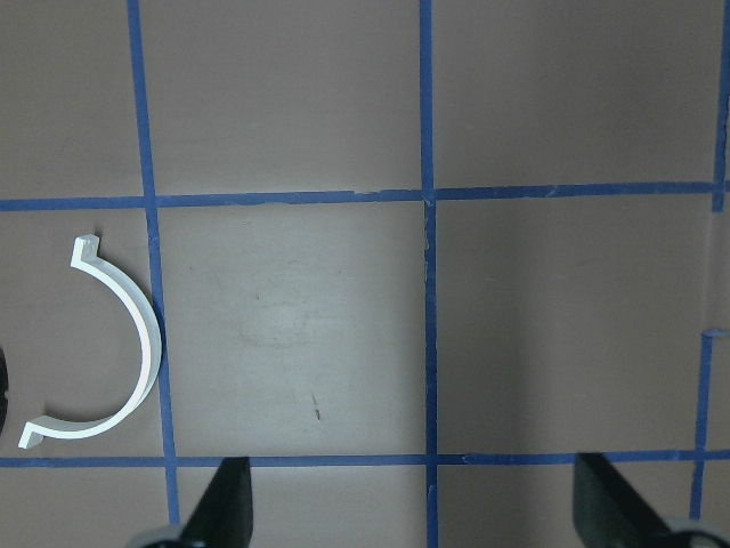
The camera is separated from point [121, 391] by 0.481 m.
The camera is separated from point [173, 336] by 0.472 m.
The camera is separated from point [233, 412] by 0.481 m.
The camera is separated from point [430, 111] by 0.438 m.
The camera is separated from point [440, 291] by 0.460 m.
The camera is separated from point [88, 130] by 0.448 m.
